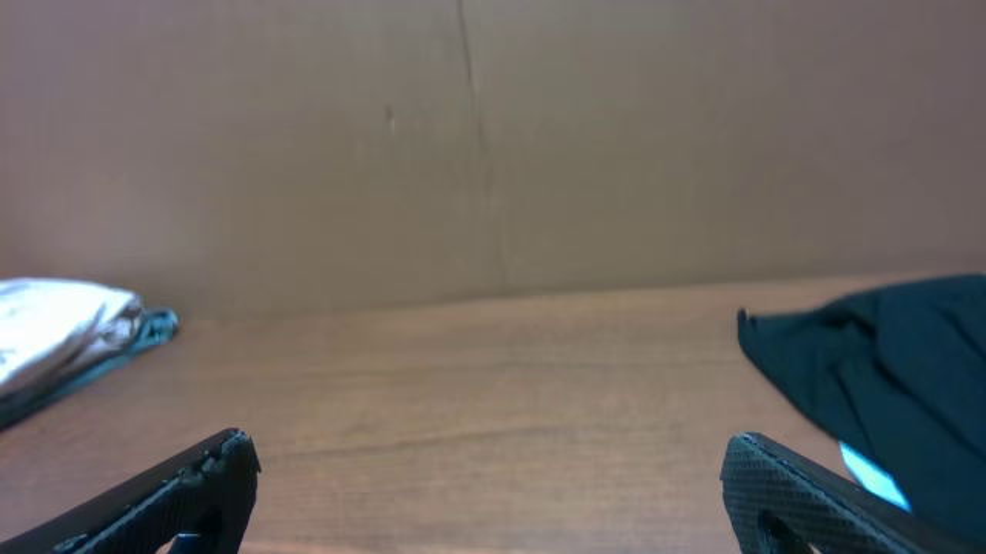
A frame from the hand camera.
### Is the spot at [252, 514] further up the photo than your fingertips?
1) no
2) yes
1

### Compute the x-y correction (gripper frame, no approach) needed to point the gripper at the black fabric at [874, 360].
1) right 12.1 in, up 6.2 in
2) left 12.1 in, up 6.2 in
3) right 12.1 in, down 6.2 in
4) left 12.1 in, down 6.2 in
3

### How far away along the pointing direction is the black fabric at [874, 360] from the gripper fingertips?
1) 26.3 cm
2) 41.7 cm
1

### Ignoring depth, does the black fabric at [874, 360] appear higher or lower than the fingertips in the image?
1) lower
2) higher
2

